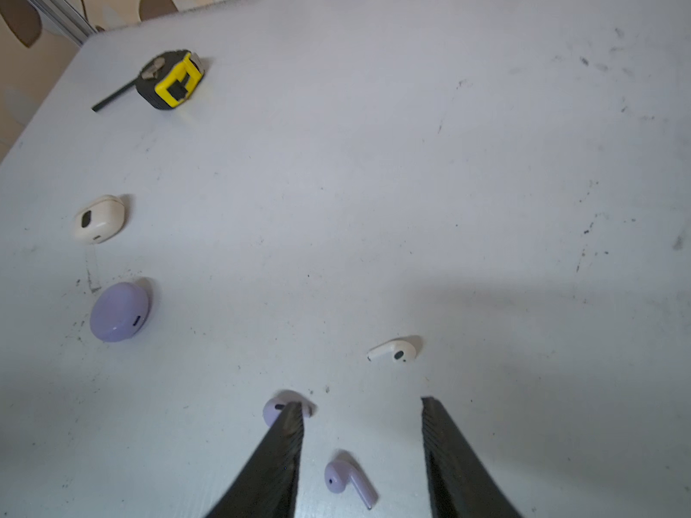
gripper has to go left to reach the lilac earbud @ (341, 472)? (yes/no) yes
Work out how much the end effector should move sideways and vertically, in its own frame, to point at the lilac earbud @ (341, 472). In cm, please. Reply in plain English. The alignment correction needed for the lilac earbud @ (341, 472) in the gripper's frame is 1.1 cm left and 9.7 cm down.
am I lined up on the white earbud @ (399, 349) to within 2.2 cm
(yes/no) no
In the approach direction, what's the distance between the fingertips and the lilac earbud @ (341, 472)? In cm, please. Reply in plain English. Measured along the approach axis, the fingertips are short of the lilac earbud @ (341, 472) by 3.7 cm.
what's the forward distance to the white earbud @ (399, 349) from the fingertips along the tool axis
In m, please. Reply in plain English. To be level with the white earbud @ (399, 349), the gripper must still advance 0.078 m.
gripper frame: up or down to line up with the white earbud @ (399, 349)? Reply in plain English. In the gripper's own frame, the vertical direction toward the white earbud @ (399, 349) is down.
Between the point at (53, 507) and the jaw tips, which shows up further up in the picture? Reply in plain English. In the picture, the jaw tips appear further up.
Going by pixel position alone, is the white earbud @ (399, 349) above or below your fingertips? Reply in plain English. The white earbud @ (399, 349) appears above the fingertips in the image.
